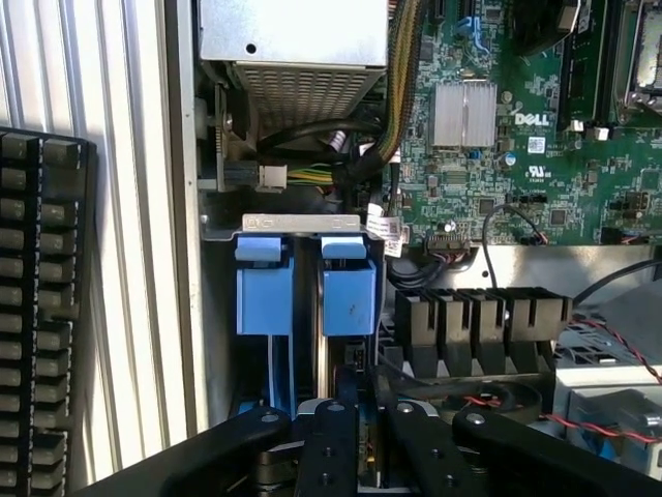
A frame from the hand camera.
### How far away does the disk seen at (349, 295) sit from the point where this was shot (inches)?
6.3in

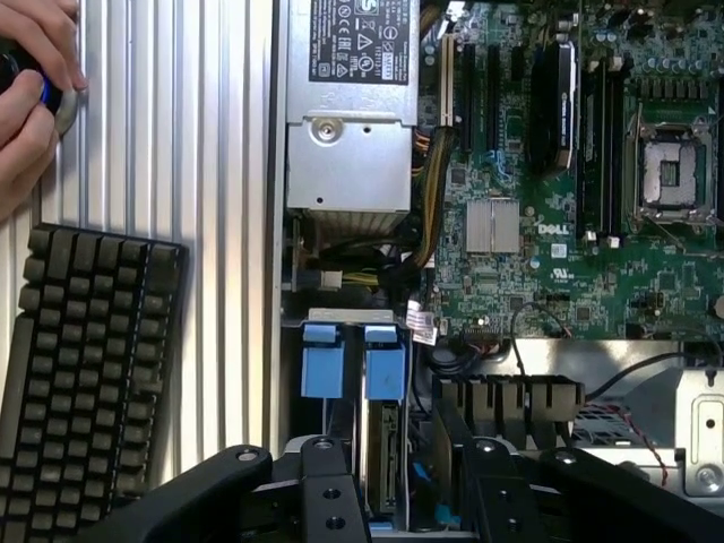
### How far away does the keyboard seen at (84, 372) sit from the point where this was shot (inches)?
13.9in

